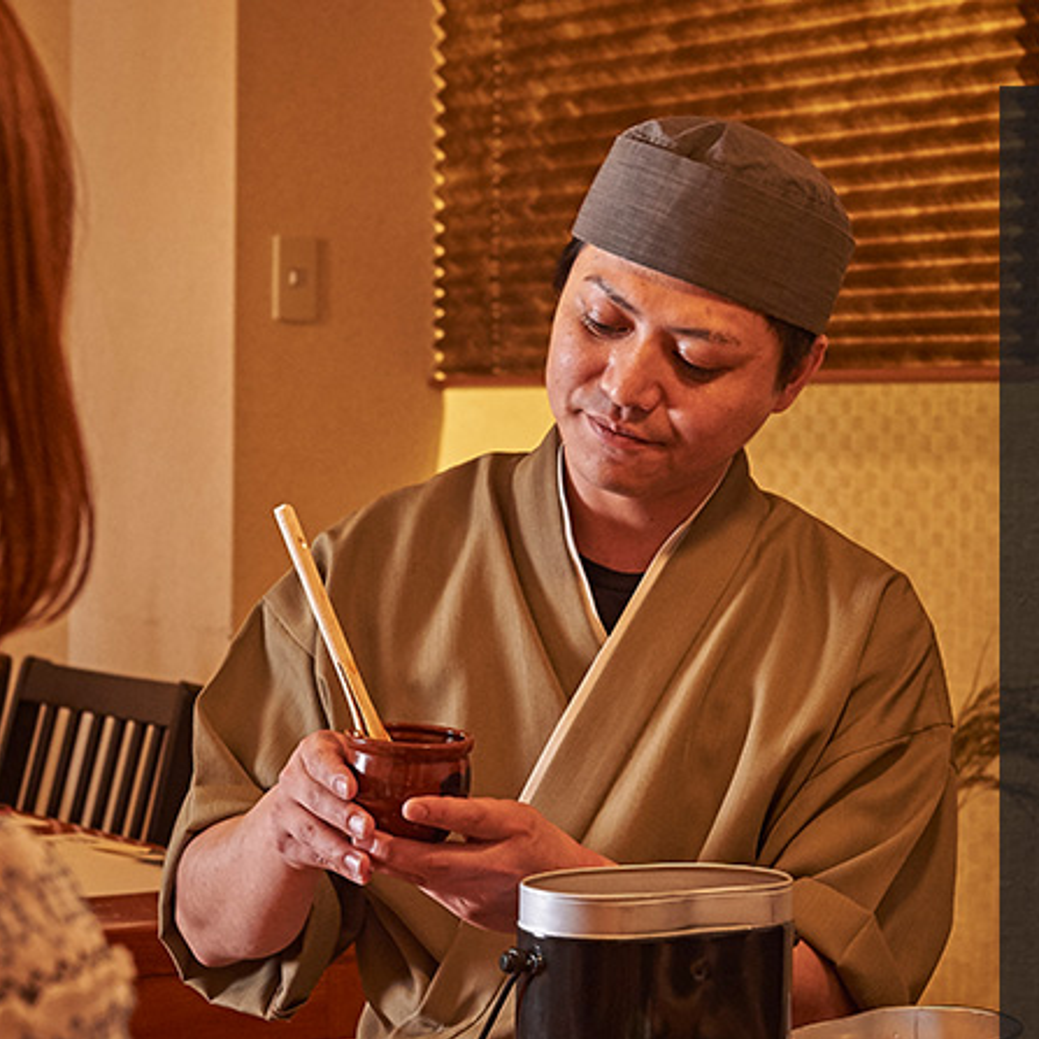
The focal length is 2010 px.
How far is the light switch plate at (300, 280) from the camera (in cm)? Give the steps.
Opposite edges: (297, 236), (295, 325)
Physical size ≈ 14.5 cm
Apparent size = √((297 − 295)² + (325 − 236)²) = 89 px
Distance from the camera = focal length × physical size ÷ apparent size = 2010 × 14.5 ÷ 89 = 327.5 cm
